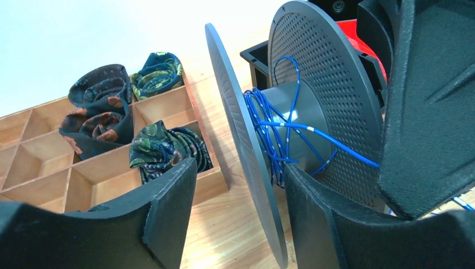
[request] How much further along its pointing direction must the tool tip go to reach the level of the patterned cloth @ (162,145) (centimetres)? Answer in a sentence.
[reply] Depth-wise, along the approach, the patterned cloth @ (162,145) lies in front of the fingers by 8.4 centimetres.
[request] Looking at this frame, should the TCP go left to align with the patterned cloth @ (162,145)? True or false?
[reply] true
